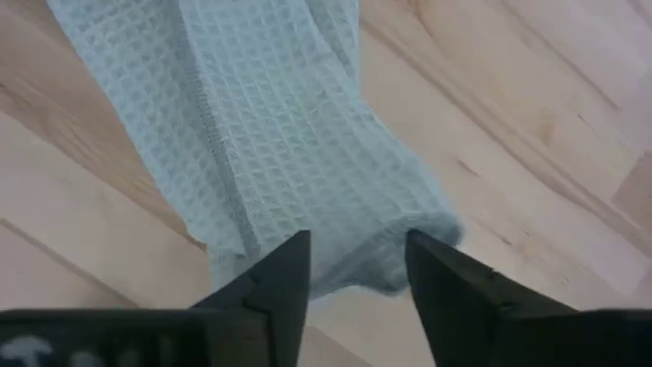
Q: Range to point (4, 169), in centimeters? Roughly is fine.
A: 17 cm
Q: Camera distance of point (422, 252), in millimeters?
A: 90 mm
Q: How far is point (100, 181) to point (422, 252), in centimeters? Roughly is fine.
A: 17 cm
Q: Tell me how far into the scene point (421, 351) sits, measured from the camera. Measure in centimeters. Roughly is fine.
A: 20 cm
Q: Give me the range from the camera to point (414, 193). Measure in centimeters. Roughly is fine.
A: 12 cm
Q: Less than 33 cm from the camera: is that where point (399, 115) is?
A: yes
